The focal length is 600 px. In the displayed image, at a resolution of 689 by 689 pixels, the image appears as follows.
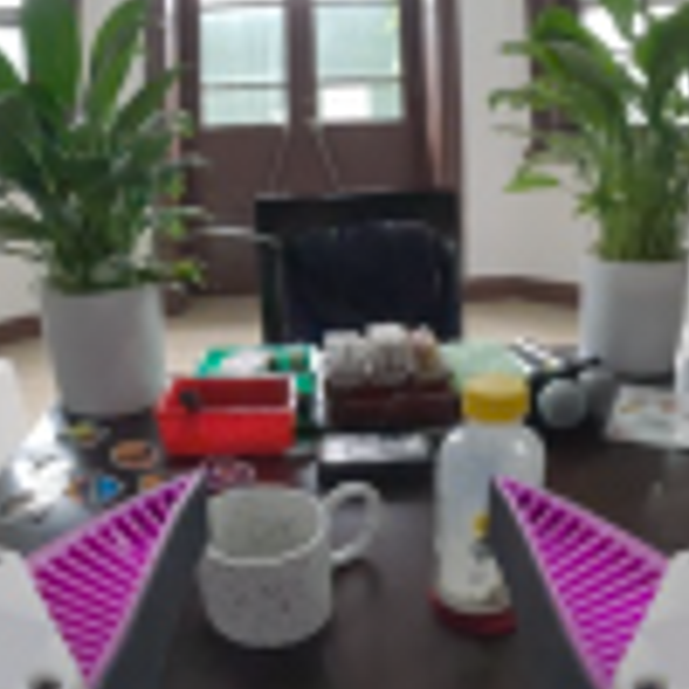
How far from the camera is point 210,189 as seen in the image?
3.669 metres

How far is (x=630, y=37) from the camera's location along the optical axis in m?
0.679

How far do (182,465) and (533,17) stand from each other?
3.426 m

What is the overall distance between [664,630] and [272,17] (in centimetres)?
392.0

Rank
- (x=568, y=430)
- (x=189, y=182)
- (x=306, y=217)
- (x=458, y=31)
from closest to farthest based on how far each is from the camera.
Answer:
(x=568, y=430)
(x=306, y=217)
(x=458, y=31)
(x=189, y=182)

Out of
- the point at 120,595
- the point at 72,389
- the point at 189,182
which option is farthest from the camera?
the point at 189,182

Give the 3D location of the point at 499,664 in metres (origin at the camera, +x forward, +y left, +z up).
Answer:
(0.338, -0.098, -0.210)

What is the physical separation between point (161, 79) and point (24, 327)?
3.080m

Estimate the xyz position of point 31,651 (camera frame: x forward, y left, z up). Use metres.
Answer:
(0.074, 0.047, -0.050)

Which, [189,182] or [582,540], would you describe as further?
[189,182]

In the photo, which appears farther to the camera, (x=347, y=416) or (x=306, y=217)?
(x=306, y=217)

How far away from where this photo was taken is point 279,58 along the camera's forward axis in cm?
345.5

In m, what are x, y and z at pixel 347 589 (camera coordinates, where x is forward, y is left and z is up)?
(0.424, -0.003, -0.184)

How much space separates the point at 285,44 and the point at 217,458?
3.439m

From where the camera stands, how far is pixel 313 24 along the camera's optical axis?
11.121 feet

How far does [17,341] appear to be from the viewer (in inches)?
123.85

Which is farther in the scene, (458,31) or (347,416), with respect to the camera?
(458,31)

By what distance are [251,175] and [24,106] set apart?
332.1 centimetres

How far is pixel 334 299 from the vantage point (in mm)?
1171

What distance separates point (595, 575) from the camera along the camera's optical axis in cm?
10.6

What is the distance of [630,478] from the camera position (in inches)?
20.63

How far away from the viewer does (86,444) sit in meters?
0.632

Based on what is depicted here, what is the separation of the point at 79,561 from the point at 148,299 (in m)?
0.605
